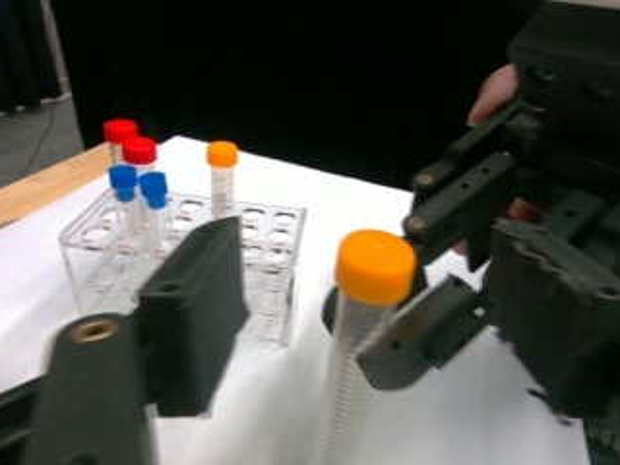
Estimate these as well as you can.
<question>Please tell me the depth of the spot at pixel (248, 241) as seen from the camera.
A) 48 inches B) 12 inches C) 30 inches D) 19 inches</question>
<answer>B</answer>
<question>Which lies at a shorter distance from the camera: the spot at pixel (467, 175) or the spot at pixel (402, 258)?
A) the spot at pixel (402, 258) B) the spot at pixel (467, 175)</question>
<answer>A</answer>
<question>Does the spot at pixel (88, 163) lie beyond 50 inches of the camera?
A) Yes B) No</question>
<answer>B</answer>
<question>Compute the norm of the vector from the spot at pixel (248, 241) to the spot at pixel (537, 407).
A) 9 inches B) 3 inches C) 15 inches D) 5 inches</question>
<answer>A</answer>
